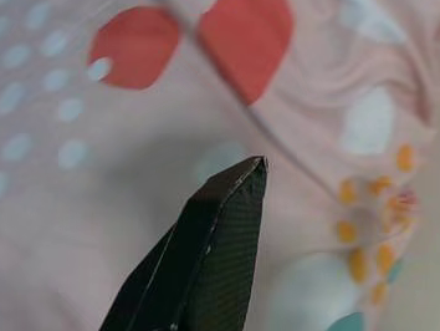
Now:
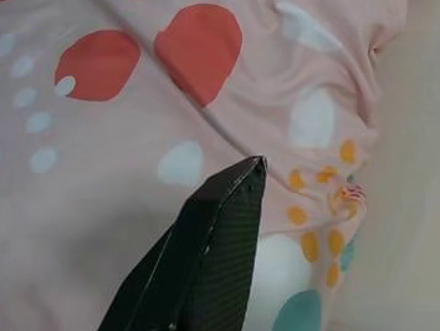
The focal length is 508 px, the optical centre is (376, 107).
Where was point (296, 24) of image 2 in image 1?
[356, 10]
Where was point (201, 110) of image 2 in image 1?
[247, 107]
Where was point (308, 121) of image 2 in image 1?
[364, 124]
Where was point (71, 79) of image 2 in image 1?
[106, 61]
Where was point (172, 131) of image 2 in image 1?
[212, 129]
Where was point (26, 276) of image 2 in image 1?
[53, 281]
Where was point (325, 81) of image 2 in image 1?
[385, 78]
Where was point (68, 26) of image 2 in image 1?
[104, 0]
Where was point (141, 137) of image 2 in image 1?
[178, 134]
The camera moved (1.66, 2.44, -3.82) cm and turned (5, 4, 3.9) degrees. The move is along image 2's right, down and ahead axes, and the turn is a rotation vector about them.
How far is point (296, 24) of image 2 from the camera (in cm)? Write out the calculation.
Same point in image 1: (356, 10)
Lens distortion: small
Corrected for the turn = (356, 10) rotated by (-5, -4, -3.9) degrees = (316, 58)
Parallax in y = 58 - 24 = 34 px
Pixels from centre = 58 - 107 = -49 px
Depth = (focal length * move down - pixels from centre * move ahead) / parallax = (508 * 2.44 - (-49) * (-3.82)) / 34 = (1239.52 - 187.18) / 34 = 1052.34 / 34 = 31.0 cm
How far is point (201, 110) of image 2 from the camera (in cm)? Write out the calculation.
Same point in image 1: (247, 107)
Lens distortion: small
Corrected for the turn = (247, 107) rotated by (-5, -4, -3.9) degrees = (210, 162)
Parallax in y = 162 - 110 = 52 px
Pixels from centre = 162 - 107 = 55 px
Depth = (focal length * move down - pixels from centre * move ahead) / parallax = (508 * 2.44 - 55 * (-3.82)) / 52 = (1239.52 - (-210.1)) / 52 = 1449.62 / 52 = 27.9 cm
